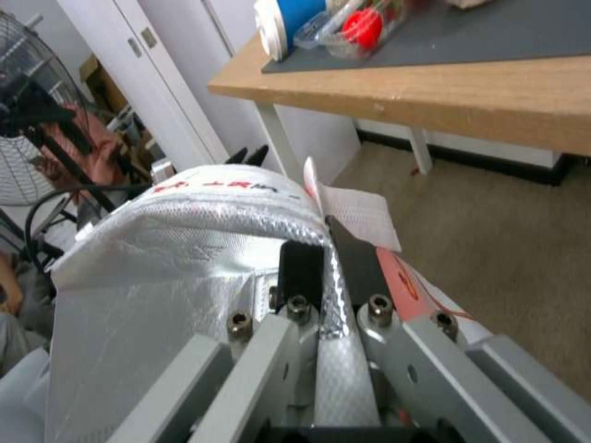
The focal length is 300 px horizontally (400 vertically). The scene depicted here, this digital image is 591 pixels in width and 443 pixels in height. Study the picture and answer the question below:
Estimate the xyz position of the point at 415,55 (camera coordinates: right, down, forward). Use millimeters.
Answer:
(106, -114, 266)

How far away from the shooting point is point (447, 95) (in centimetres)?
20.8

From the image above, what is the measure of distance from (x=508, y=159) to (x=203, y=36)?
3.746 ft

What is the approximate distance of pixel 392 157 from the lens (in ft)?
4.671

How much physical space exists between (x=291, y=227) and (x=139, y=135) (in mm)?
3867

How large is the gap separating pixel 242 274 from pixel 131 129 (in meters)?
3.725

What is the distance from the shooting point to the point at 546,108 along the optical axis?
155 millimetres

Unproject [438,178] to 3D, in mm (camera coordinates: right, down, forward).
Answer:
(568, -138, 1198)

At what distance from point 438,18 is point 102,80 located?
4172 mm

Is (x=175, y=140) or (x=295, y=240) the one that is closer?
(x=295, y=240)

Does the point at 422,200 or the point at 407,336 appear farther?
the point at 422,200

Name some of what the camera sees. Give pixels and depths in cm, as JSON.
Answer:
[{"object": "bag", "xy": [184, 259], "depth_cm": 17.7}]

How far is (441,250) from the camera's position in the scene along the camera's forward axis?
1017 millimetres

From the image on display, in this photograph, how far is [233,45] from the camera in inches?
45.71

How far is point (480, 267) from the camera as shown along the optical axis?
0.906 metres

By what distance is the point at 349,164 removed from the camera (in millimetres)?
1589

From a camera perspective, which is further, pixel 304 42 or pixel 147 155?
pixel 147 155

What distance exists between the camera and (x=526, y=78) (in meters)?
0.174
